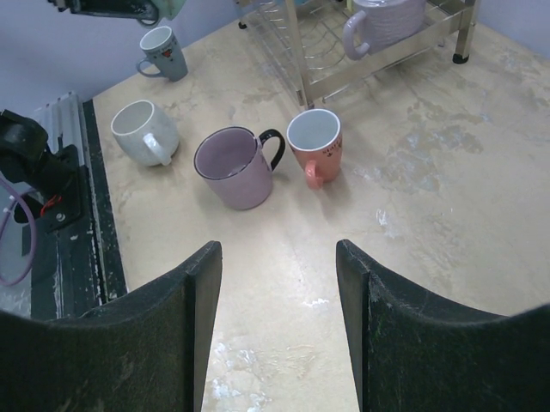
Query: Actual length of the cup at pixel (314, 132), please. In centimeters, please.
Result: 9.8 centimetres
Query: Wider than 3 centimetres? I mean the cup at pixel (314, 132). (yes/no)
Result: Yes
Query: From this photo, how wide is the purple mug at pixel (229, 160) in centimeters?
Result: 10.7 centimetres
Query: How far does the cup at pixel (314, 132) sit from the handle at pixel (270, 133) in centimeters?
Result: 5.8 centimetres
